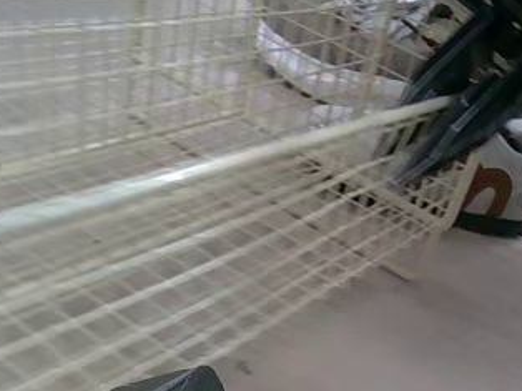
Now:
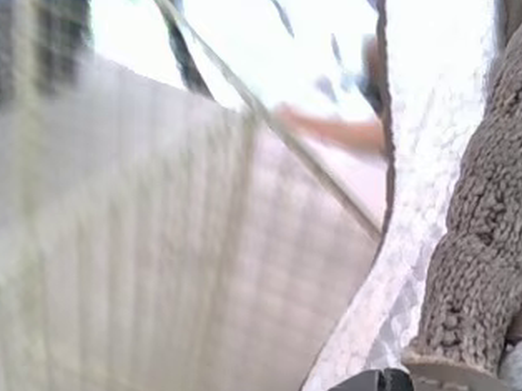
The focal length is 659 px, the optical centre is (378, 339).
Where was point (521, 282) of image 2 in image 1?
out of view
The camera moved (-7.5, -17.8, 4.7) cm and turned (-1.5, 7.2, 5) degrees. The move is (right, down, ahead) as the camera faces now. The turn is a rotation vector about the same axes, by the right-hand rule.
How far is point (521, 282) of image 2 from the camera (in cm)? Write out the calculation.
Same point in image 1: out of view, so can't triangulate
Depth ≈ 8.5 cm
